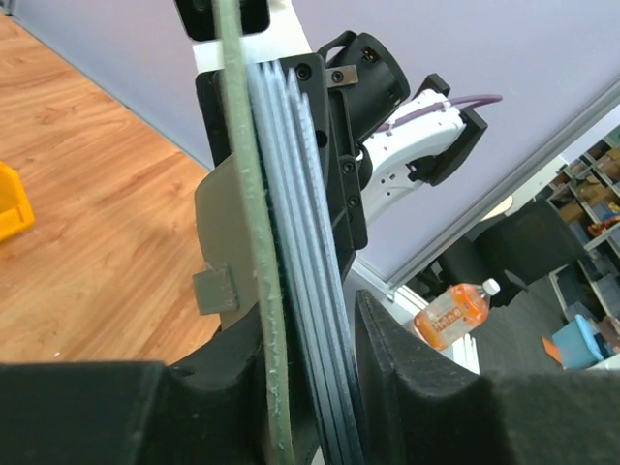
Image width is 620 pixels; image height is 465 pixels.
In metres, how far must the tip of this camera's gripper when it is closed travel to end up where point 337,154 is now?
0.08

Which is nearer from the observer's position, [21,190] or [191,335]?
[21,190]

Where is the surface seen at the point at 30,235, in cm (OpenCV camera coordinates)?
(-36.1, 0.4, 55.2)

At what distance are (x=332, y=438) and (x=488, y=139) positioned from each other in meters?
0.81

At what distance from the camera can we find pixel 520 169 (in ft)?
2.61

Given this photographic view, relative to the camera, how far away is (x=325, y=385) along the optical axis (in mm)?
96

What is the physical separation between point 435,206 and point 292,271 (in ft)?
2.76

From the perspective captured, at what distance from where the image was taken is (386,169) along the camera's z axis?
1.353ft

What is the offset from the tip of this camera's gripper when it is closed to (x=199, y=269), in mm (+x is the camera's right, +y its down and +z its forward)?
(-185, 40, 536)

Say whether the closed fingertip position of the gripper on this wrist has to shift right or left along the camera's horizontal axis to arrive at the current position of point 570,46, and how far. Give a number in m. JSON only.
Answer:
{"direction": "right", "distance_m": 0.437}

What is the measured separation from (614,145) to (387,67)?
21.562 feet

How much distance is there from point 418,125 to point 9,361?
49.3 cm

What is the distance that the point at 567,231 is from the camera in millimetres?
2396

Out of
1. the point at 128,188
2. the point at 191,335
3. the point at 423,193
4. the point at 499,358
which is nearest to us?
the point at 191,335

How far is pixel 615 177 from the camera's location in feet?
17.10

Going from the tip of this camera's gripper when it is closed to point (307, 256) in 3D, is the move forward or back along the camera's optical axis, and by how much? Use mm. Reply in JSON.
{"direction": "back", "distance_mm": 52}

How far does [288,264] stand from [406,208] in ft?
2.75

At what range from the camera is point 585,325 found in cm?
370.6

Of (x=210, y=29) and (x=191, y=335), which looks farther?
(x=191, y=335)

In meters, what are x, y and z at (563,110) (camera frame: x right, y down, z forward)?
(0.461, -0.221, 0.737)

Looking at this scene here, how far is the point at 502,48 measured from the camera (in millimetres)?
715

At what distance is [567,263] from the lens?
227.7 centimetres

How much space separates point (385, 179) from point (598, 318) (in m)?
4.76

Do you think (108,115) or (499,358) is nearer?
(108,115)

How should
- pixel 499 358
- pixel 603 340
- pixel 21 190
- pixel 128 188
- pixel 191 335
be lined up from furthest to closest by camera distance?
pixel 603 340
pixel 499 358
pixel 128 188
pixel 191 335
pixel 21 190

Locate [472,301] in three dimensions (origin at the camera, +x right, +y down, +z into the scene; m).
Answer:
(0.339, 0.144, 0.854)

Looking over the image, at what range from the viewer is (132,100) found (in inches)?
36.66
